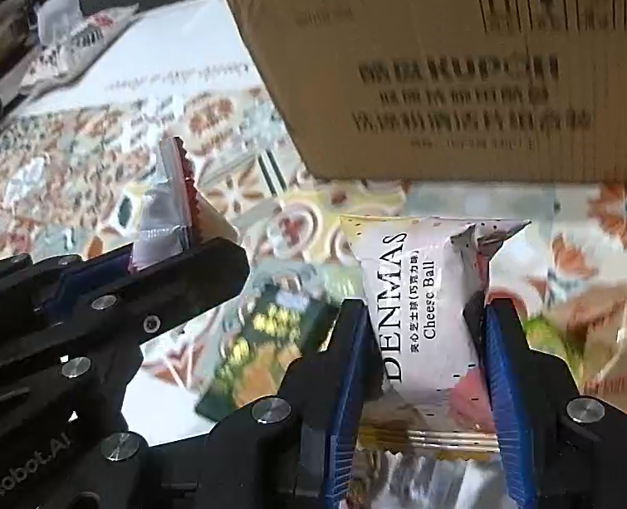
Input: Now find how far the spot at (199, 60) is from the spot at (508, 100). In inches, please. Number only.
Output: 17.8
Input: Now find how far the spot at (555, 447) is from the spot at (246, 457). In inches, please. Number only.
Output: 1.9
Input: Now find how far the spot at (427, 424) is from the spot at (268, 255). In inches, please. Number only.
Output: 9.0
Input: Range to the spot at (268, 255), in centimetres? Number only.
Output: 32.8
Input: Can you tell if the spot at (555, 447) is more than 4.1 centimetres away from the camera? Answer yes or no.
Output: yes
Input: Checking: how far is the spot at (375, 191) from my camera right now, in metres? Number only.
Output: 0.325
